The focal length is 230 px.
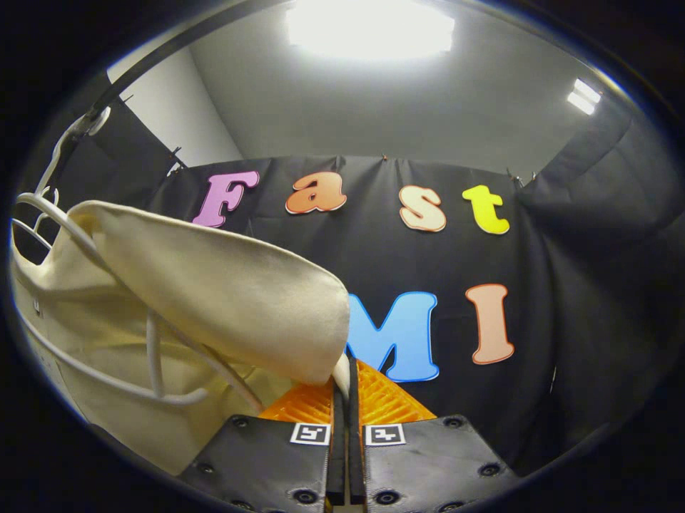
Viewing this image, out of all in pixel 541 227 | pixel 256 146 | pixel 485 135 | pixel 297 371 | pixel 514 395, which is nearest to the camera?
pixel 297 371

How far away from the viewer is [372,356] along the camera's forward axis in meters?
0.547

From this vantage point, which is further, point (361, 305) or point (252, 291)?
point (361, 305)

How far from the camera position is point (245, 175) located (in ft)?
2.968

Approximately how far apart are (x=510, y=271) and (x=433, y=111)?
64.71 inches

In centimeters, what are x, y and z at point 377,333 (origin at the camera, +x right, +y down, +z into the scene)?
(9.2, 23.3, 57.6)

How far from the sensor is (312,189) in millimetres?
839

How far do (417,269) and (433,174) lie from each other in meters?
0.528

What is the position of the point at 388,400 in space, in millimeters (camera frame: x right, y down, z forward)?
(21, 76, 85)

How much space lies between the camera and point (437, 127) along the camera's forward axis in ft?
5.173

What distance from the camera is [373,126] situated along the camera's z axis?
169.4 centimetres

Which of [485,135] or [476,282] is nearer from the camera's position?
[476,282]

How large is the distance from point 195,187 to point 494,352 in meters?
1.407

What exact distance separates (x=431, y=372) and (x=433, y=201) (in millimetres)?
661

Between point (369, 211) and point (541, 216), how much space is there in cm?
70.8

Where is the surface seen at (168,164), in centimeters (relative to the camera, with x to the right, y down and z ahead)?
(-96.6, -58.4, 88.4)

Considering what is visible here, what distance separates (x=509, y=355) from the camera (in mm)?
496

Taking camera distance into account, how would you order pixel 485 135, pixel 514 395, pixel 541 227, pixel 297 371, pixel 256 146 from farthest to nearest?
pixel 256 146 > pixel 485 135 > pixel 541 227 > pixel 514 395 > pixel 297 371

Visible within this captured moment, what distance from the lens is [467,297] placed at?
597 mm

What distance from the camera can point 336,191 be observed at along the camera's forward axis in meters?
0.828

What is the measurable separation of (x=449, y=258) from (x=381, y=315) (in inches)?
11.73

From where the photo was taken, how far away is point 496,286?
60.1 cm

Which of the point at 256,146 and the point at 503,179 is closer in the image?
the point at 503,179
